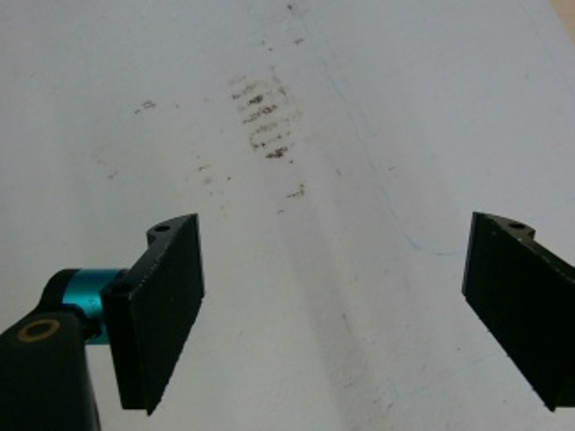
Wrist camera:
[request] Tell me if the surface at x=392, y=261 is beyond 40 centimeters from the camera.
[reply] no
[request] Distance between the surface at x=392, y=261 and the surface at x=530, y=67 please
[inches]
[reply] about 7.8 inches
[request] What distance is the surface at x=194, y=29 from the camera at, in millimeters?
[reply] about 307 millimeters
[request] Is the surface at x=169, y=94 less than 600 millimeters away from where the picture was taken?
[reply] yes
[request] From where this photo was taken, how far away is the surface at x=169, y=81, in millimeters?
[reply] about 297 millimeters
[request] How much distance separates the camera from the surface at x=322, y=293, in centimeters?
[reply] about 26.7 centimeters
